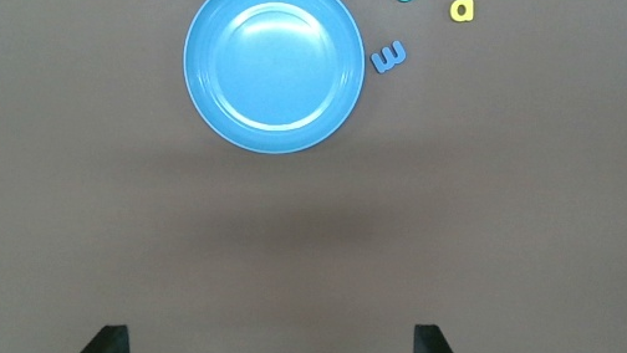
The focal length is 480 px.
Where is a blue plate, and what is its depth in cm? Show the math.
Location: (273, 51)
Endpoints: (184, 62), (363, 62)
Size in the image = 363 - 184 = 179 px
Physical size: about 19.7 cm
Depth = focal length * physical size / size in the image = 480 * 19.7 / 179 = 52.8 cm
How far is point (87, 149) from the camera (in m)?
0.572
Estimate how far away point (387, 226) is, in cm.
59.2
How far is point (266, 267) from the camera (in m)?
0.603
